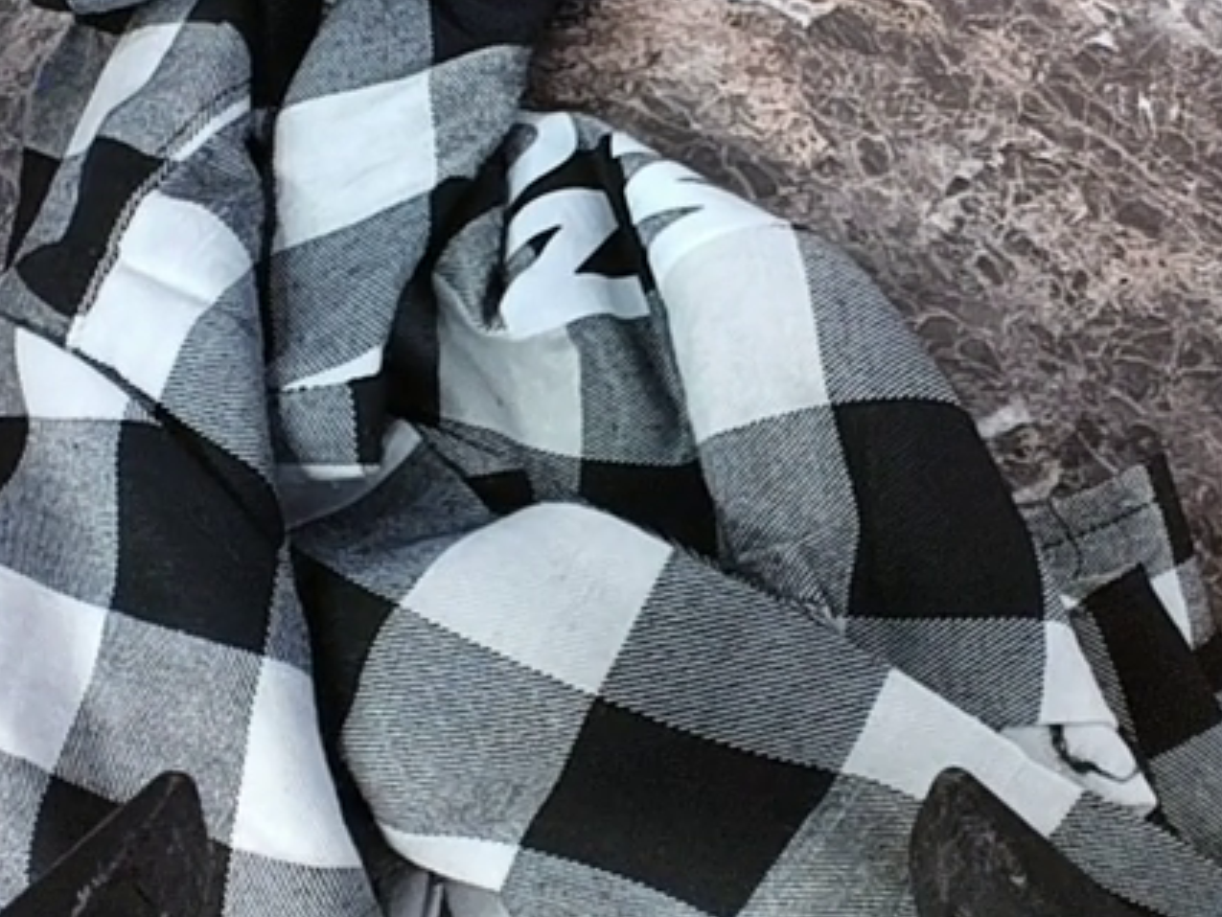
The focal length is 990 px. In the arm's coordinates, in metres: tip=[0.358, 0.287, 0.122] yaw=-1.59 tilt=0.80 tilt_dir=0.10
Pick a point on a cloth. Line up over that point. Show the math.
Cloth: pixel (464, 490)
Going straight down, the gripper lands at: (607, 777)
Gap right in the image: about -0.031 m
Gap up in the image: about 0.054 m
Image right, in the arm's axes = (cos(yaw), sin(yaw)) = (cos(-1.59), sin(-1.59)) = (-0.019, -1.000)
Image up, in the arm's axes = (-sin(yaw), cos(yaw)) = (1.000, -0.019)
Move = gap right * image right + gap up * image up = -0.031 * (-0.019, -1.000) + 0.054 * (1.000, -0.019) = (0.055, 0.030) m
New position = tip + move = (0.358, 0.287) + (0.055, 0.030) = (0.413, 0.317) m
Length of the move = sqrt(0.055^2 + 0.030^2) = 0.063 m
Lined up before the move (within 0.02 m)? 0.063 >= 0.02, so no
